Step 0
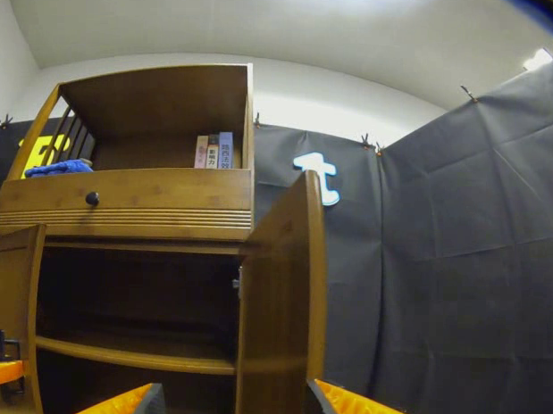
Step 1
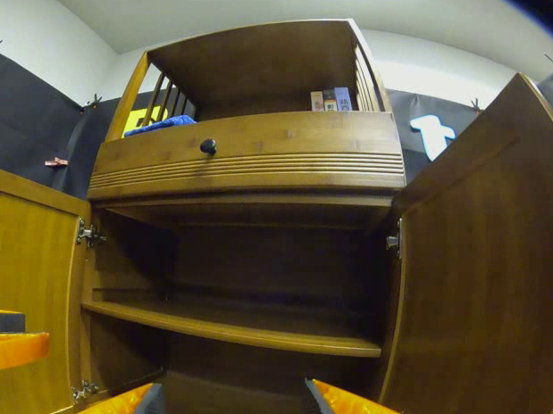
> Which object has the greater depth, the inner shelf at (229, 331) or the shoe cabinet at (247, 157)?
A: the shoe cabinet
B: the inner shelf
A
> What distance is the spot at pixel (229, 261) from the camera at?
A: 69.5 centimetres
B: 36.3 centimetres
A
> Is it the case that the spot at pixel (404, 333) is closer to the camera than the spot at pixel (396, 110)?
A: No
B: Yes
B
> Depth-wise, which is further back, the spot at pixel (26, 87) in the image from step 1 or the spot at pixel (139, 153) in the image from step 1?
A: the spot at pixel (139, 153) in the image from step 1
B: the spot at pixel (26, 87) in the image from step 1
B
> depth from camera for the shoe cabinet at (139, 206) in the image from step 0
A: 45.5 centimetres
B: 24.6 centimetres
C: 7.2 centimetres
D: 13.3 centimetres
A
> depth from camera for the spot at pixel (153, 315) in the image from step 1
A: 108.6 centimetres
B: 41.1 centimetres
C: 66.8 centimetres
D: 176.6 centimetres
B
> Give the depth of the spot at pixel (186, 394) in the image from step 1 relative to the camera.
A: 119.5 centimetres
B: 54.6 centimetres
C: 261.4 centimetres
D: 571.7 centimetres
B
